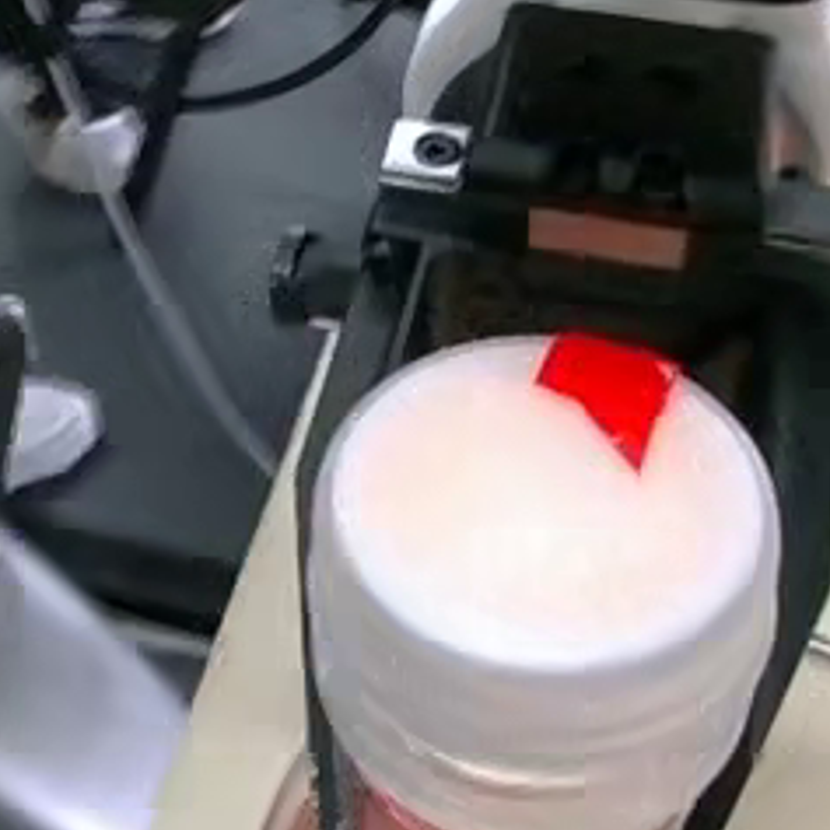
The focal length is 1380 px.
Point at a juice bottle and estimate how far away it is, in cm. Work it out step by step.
Location: (537, 579)
Endpoints: (322, 699), (728, 752)
Apparent size = √((728 − 322)² + (752 − 699)²) = 409 px
Actual size ≈ 3.0 cm
Depth = focal length × actual size ÷ apparent size = 1380 × 3.0 ÷ 409 = 10.1 cm
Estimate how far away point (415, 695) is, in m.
0.094
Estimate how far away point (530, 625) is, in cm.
9.2
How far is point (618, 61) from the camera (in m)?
0.165
